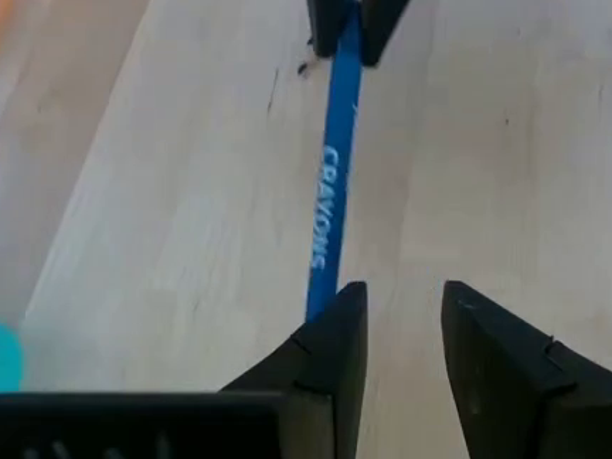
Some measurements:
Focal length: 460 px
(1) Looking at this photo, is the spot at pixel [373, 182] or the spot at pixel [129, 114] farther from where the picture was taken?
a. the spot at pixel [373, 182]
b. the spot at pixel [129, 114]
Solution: b.
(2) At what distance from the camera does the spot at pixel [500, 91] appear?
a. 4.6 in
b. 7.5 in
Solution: b.
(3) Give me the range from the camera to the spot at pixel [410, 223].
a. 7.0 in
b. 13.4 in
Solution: a.
